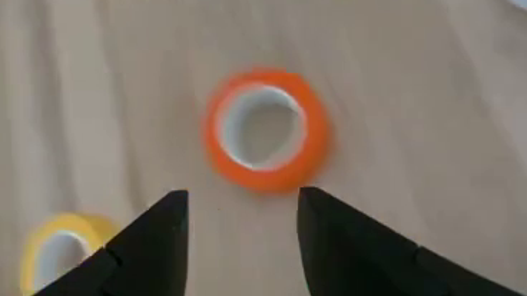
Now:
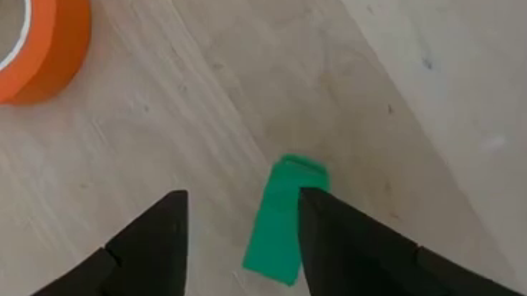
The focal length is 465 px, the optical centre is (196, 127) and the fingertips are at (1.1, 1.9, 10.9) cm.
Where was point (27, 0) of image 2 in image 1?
[300, 124]
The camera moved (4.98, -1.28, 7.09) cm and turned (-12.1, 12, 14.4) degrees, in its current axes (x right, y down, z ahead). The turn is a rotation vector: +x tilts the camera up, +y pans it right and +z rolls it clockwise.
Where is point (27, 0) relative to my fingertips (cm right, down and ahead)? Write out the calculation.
Same point in image 1: (300, 124)
Lens distortion: small
With the camera's turn undone = (300, 124) rotated by (12.1, -12, -14.4) degrees = (187, 12)
Parallax in x = 187 - 27 = 160 px
Pixels from centre = 187 - 196 = -9 px
Depth = (focal length * move right - pixels from centre * move ahead) / parallax = (465 * 4.98 - (-9) * 7.09) / 160 = (2315.7 - (-63.81)) / 160 = 2379.51 / 160 = 14.9 cm
Right of the camera = (x - centre x) * depth / focal length = (27 - 196) * 14.9 / 465 = -5.4 cm
Down from the camera = (y - centre y) * depth / focal length = (0 - 127) * 14.9 / 465 = -4.1 cm
From the fingertips = (right, down, depth) - fingertips = (-5.4, -4.1, 14.9) - (1.1, 1.9, 10.9) = (-6.5, -6.0, 4.0) cm
Between the fingers? no
